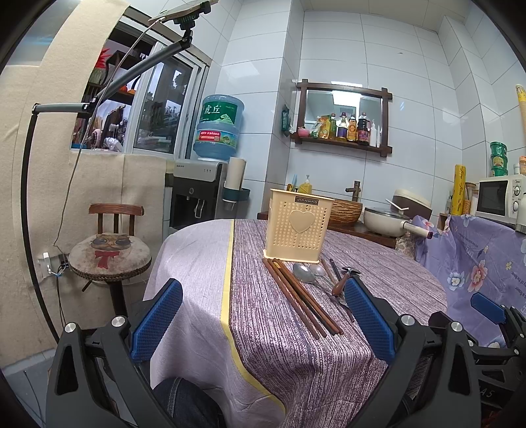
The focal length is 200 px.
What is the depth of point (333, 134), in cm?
129.3
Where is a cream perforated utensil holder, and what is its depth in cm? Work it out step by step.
Location: (298, 217)
Edges: (267, 223), (326, 230)
Size in pixels = sqrt((326 - 267)^2 + (230 - 223)^2) = 59 px
True size: about 13.5 cm
Depth = focal length * true size / size in pixels = 200 * 13.5 / 59 = 45.8 cm
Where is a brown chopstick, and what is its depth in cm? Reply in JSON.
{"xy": [331, 326], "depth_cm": 22.6}
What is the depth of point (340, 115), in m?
1.300
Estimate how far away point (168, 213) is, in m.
1.133
